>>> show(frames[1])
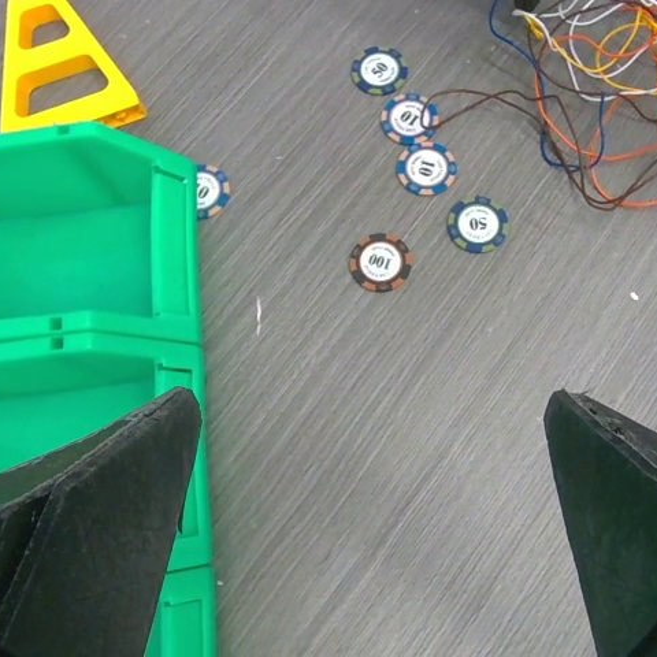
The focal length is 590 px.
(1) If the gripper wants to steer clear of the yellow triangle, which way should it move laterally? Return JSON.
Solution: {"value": "right"}
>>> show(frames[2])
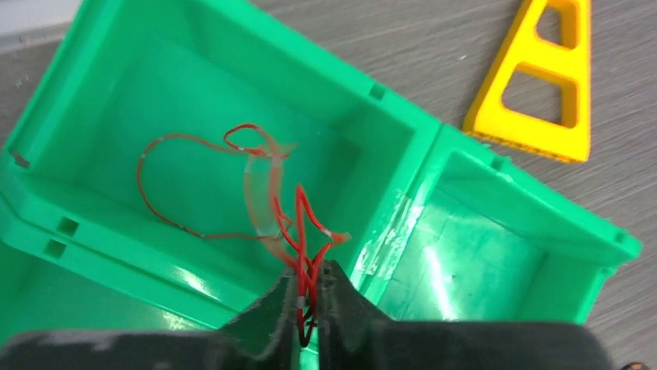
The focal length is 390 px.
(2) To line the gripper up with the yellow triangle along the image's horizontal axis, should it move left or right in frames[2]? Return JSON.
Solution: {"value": "right"}
